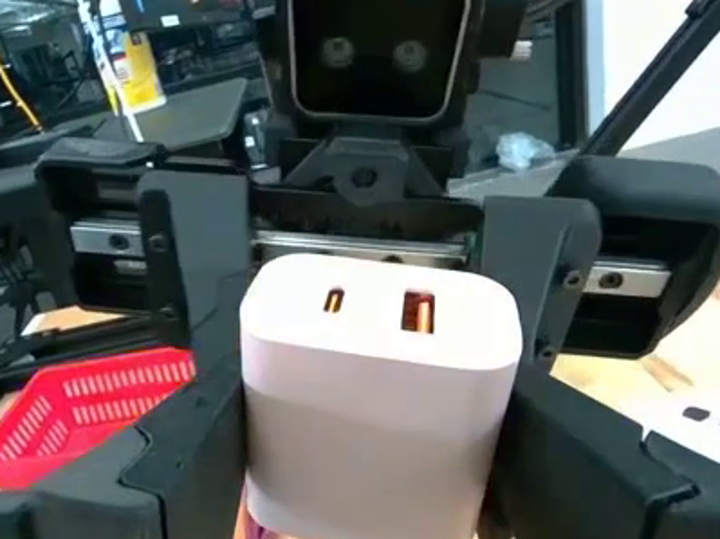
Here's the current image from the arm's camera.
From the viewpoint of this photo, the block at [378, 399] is 9 centimetres away.
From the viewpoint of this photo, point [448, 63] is 16 centimetres away.
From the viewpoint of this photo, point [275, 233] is 17 centimetres away.
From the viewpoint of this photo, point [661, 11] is 313 centimetres away.
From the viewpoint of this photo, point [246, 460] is 9 centimetres away.
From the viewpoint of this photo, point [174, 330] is 17 centimetres away.
